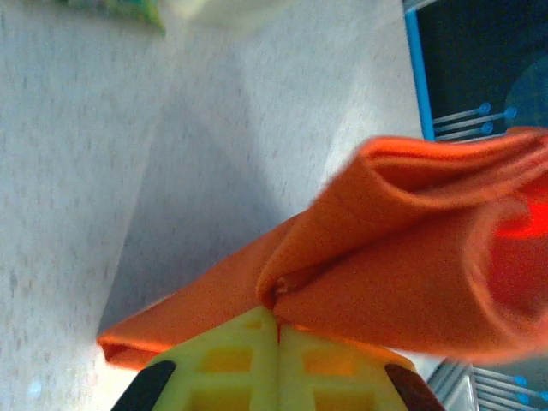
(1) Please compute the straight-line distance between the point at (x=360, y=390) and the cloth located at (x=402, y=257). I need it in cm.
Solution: 2.5 centimeters.
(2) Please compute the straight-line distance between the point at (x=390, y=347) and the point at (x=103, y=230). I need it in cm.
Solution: 23.7 centimeters.
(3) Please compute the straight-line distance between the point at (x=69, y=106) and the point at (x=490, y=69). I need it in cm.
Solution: 67.8 centimeters.
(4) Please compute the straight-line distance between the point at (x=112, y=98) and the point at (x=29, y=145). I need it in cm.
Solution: 6.8 centimeters.
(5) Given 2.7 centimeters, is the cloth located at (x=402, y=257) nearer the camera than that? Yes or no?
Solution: No.
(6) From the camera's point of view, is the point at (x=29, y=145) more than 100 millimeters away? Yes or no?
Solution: Yes.
